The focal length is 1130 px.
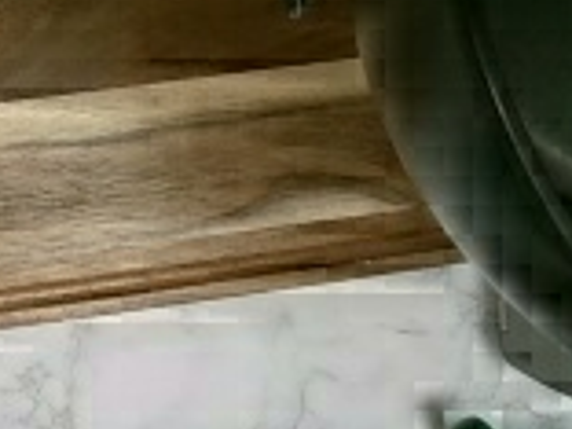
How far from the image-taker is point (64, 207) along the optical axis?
17.56 inches

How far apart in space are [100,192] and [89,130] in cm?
2.5

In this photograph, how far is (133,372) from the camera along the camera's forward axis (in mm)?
468

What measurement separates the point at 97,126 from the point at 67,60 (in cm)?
2.9

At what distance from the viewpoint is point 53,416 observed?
46.4 cm

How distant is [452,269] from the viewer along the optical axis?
492mm

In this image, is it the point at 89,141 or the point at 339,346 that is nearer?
the point at 89,141

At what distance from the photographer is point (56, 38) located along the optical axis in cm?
44.1

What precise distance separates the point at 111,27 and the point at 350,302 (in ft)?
0.498

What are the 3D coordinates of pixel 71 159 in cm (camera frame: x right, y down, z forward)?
(-8.5, -2.2, 44.5)

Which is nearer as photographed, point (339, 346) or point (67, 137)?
point (67, 137)

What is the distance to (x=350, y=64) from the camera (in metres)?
0.465

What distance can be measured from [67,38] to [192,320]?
12.7 centimetres

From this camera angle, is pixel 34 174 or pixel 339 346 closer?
pixel 34 174

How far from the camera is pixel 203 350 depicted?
1.552ft

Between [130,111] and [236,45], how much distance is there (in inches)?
1.99

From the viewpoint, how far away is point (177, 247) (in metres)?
0.457

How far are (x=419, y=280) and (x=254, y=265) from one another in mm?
73

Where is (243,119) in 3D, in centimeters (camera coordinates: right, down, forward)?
(-1.7, -3.9, 45.9)

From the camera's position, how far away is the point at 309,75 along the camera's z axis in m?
0.463

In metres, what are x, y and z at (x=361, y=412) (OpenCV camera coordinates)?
(0.031, 0.084, 0.490)
